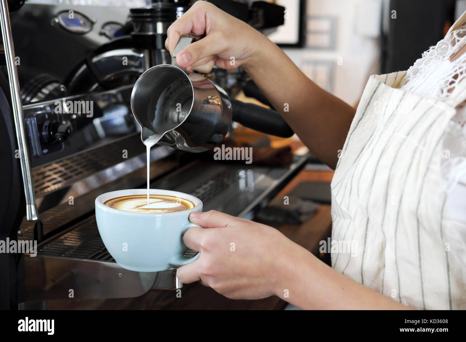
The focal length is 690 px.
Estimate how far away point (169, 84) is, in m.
0.806
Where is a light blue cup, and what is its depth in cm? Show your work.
Pixel: (144, 232)
Edge pixels: (97, 223), (199, 253)
Span in pixels = √((199 - 97)² + (253 - 223)²) = 106 px
True span ≈ 10.8 cm
Depth = focal length × true span / span in pixels = 690 × 10.8 / 106 = 70.3 cm
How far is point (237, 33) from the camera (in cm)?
88.2
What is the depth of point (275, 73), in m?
0.963
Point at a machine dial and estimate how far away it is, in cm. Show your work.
Pixel: (55, 132)
Edge pixels: (42, 135), (70, 128)
Span in pixels = √((70 - 42)² + (135 - 128)²) = 29 px
True span ≈ 3.7 cm
Depth = focal length × true span / span in pixels = 690 × 3.7 / 29 = 88.0 cm
